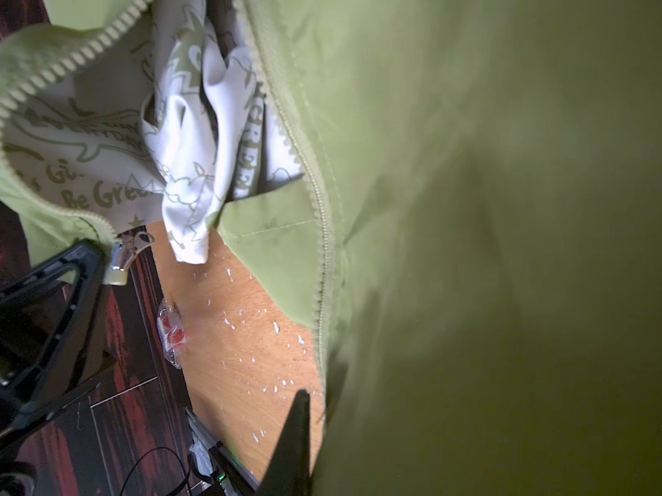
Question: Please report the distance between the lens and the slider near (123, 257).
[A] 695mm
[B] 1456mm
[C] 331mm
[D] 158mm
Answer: [D]

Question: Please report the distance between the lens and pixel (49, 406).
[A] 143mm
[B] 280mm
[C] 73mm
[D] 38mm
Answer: [A]

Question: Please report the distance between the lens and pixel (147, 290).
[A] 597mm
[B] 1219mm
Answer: [A]

